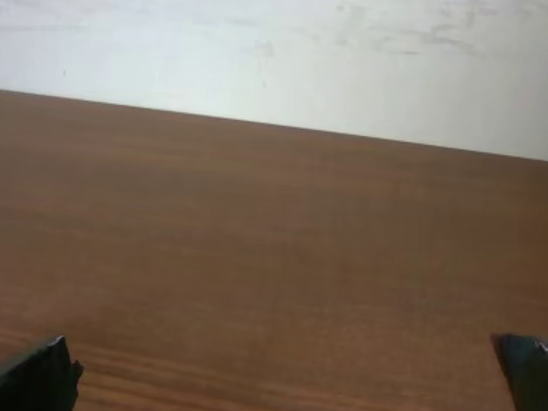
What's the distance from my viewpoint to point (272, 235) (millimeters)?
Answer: About 424 mm
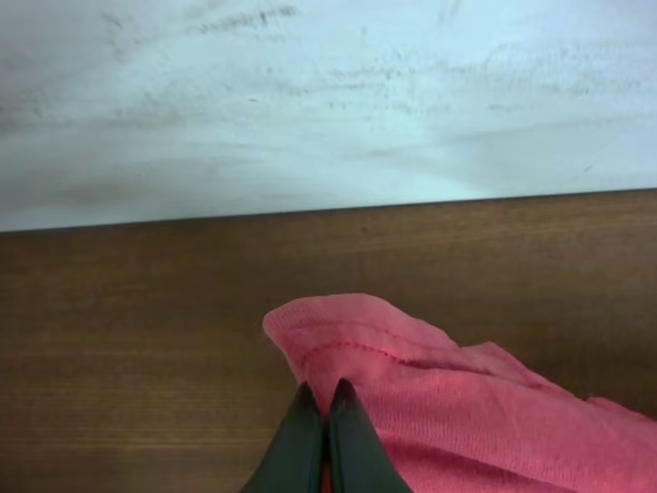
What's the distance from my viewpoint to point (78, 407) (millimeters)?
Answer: About 282 mm
